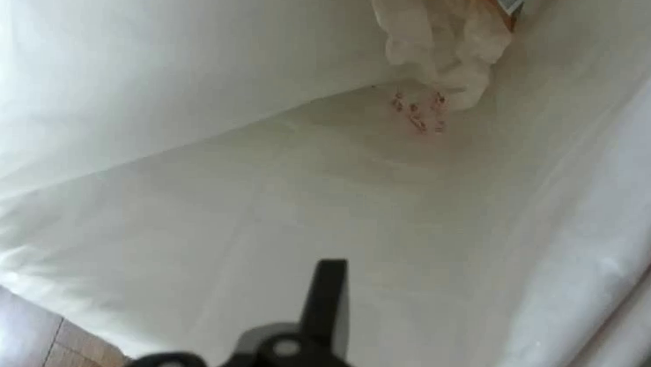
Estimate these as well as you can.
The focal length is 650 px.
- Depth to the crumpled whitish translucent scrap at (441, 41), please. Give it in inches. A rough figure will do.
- 24 in
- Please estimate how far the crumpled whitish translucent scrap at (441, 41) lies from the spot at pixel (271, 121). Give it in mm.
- 198 mm
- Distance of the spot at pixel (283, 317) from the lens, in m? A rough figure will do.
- 0.33 m
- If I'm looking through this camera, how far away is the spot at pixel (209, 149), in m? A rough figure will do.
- 0.43 m
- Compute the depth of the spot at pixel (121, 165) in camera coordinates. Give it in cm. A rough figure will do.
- 37 cm
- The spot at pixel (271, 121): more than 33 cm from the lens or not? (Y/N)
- Y
